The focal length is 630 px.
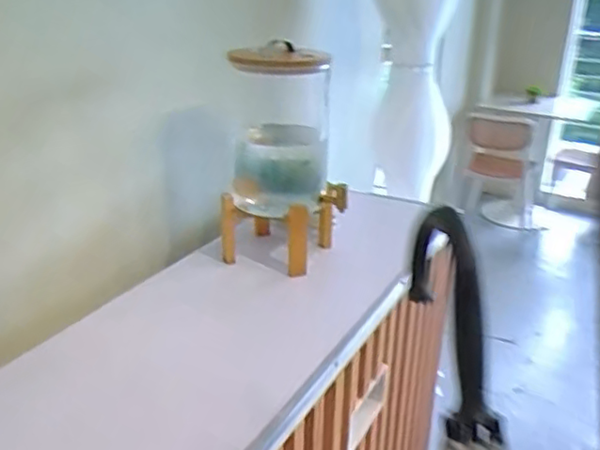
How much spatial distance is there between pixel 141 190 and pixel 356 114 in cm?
109.8

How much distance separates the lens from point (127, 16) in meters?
1.30

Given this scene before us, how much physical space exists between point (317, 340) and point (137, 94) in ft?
2.19

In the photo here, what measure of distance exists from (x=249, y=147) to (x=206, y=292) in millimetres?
277

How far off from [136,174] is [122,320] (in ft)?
1.55

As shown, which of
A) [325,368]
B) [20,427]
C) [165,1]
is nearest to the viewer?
[20,427]

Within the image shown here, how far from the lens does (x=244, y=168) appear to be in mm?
1165

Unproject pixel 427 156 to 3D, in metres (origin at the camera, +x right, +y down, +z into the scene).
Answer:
(0.380, -0.204, 1.861)

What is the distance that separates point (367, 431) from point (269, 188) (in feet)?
1.67

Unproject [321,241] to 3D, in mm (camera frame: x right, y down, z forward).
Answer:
(47, 37, 1376)

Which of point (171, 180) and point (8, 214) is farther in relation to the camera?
point (171, 180)

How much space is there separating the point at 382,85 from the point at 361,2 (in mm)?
315

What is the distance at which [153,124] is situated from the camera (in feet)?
4.65

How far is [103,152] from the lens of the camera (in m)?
1.31

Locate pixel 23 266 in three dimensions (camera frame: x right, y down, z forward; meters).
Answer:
(-0.491, 0.074, 1.125)

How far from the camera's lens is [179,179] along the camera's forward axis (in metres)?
1.49

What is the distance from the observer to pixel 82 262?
4.185 feet

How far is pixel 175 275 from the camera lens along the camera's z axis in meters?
1.20

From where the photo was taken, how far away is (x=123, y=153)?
4.445 ft

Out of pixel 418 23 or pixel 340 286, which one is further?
pixel 418 23

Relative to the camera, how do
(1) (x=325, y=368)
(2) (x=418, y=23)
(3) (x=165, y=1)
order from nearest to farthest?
1. (1) (x=325, y=368)
2. (3) (x=165, y=1)
3. (2) (x=418, y=23)

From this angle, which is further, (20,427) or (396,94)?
(396,94)

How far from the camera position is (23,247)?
1128 mm
